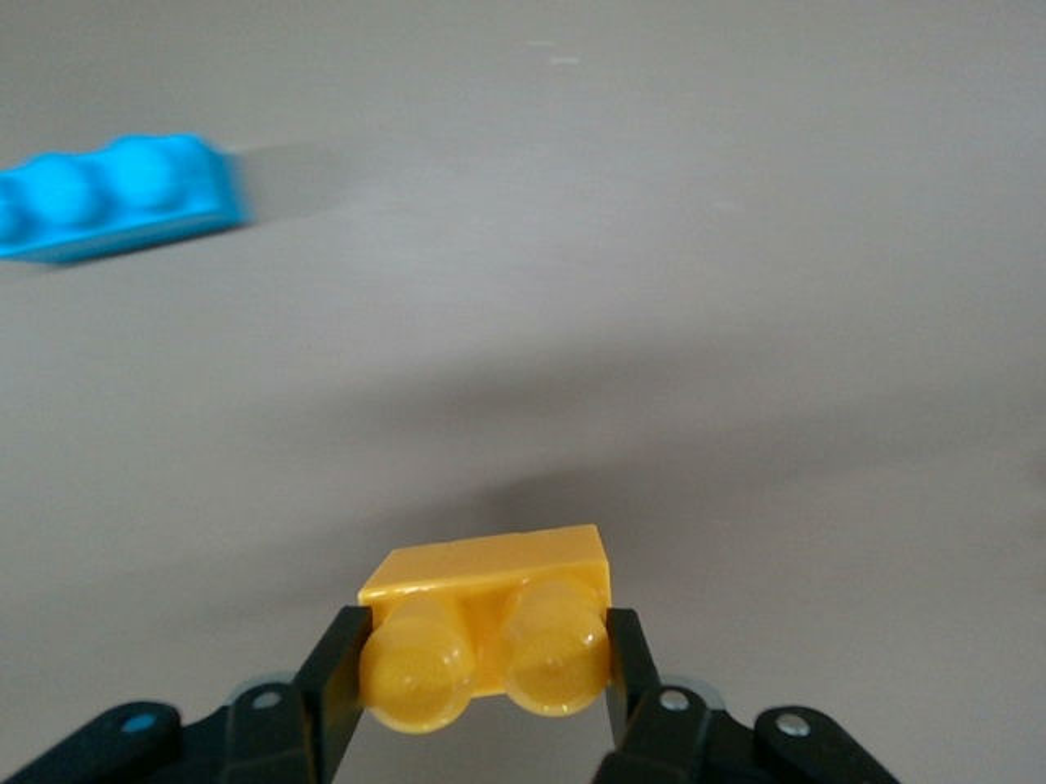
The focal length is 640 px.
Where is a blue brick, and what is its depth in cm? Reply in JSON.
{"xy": [143, 191], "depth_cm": 24.4}
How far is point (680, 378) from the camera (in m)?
0.317
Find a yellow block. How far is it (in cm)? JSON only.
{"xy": [481, 616], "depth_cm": 15.7}
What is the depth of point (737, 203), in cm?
30.5
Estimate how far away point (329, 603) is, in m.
0.327
